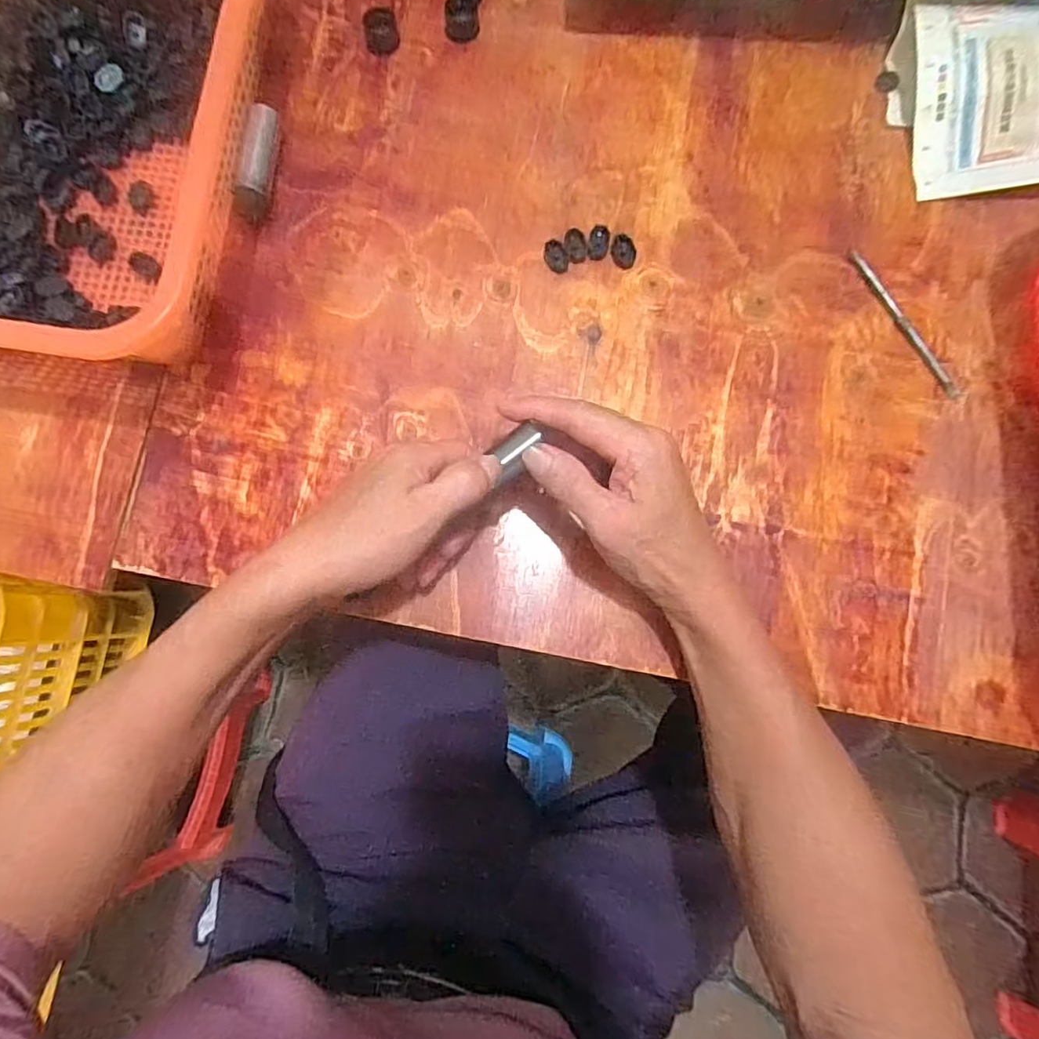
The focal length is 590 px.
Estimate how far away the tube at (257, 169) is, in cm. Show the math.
Opposite edges: (266, 104), (247, 219)
True size ~ 8.3 cm
Apparent size = sqrt((266 - 247)**2 + (219 - 104)**2) = 117 px
Distance = focal length * true size / apparent size = 590 * 8.3 / 117 = 41.9 cm
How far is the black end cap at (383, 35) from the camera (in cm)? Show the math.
Opposite edges: (381, 5), (381, 58)
True size ~ 3.9 cm
Apparent size = 58 - 5 = 53 px
Distance = focal length * true size / apparent size = 590 * 3.9 / 53 = 43.4 cm
